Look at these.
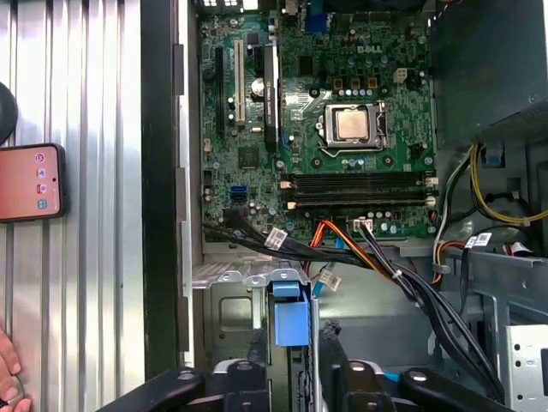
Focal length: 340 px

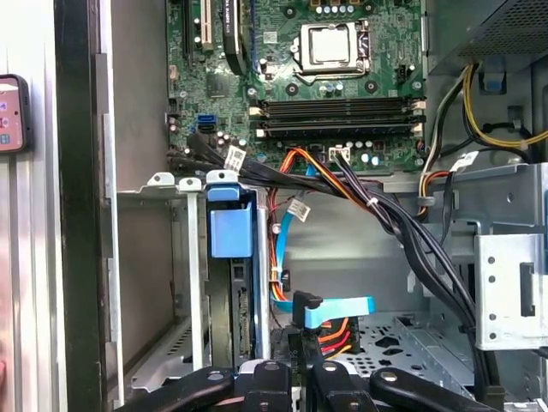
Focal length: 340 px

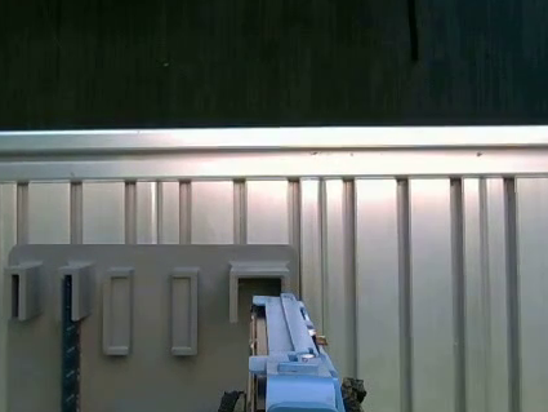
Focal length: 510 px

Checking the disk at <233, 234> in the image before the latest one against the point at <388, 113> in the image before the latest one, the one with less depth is the disk at <233, 234> in the image before the latest one.
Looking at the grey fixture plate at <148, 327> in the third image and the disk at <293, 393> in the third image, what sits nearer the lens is the disk.
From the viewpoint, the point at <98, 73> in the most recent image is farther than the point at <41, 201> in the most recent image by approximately 81.0 cm.
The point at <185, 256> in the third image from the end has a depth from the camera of 20.2 cm.
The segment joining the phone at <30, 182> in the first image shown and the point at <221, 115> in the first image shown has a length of 21.7 cm.
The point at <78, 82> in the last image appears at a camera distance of 117.3 cm.
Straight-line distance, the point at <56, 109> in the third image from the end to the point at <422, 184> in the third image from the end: 40.6 cm.
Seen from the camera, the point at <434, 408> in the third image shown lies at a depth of 37.5 cm.
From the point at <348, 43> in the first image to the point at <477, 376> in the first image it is 32.7 cm.
